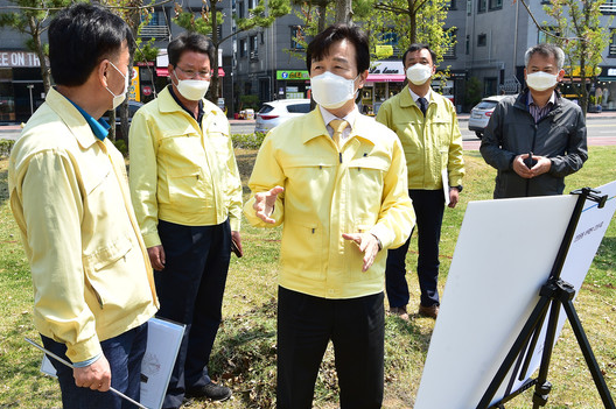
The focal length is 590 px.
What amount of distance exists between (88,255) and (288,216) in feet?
2.77

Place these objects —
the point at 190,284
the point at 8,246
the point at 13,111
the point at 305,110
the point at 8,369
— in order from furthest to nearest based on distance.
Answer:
1. the point at 13,111
2. the point at 305,110
3. the point at 8,246
4. the point at 8,369
5. the point at 190,284

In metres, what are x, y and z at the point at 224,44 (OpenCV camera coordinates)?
(-5.04, -9.66, 35.26)

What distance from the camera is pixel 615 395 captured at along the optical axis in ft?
11.6

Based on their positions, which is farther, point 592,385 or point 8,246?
point 8,246

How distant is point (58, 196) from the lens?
1.67 m

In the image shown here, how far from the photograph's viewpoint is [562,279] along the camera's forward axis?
2082mm

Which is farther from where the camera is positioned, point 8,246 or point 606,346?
point 8,246

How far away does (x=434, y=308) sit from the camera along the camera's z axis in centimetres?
454

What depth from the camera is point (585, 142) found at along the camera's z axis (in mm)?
3770

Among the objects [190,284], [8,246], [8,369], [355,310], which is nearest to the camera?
[355,310]

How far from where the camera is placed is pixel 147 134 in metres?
2.99

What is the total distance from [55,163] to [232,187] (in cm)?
175

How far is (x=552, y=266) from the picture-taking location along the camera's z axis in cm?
197

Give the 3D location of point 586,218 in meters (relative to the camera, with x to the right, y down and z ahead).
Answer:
(0.95, 0.05, 2.01)

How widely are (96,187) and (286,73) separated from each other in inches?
1406

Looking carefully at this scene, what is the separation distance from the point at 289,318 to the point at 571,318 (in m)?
1.04

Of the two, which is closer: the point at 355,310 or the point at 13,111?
the point at 355,310

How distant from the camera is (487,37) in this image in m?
41.2

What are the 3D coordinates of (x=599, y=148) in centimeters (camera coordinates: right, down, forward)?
(797, -153, 1616)

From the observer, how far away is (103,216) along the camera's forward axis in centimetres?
187

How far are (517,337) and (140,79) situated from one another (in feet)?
113

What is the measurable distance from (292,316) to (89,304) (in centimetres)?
83
